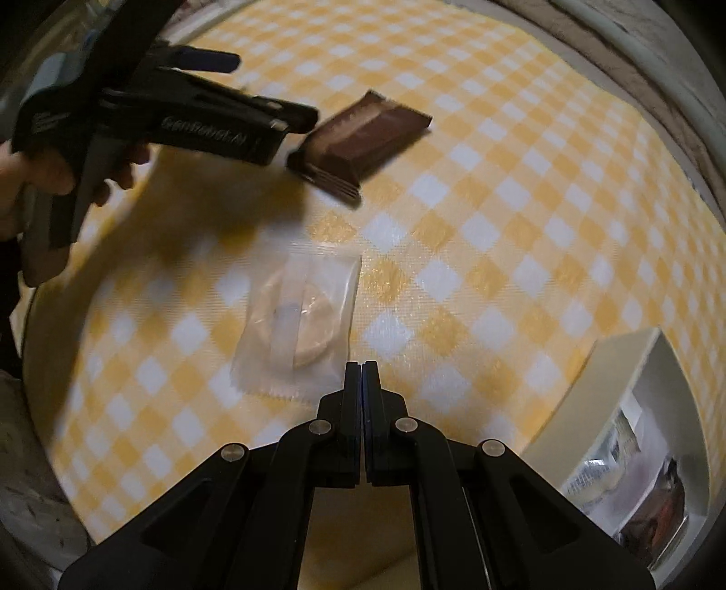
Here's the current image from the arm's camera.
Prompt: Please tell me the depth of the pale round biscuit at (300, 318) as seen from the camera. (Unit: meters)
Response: Roughly 0.139 meters from the viewpoint.

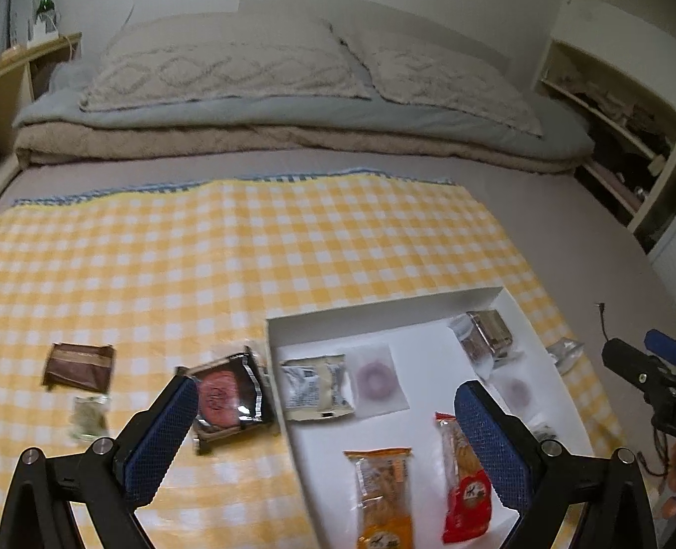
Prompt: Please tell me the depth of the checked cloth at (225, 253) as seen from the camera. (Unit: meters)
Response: Roughly 0.376 meters from the viewpoint.

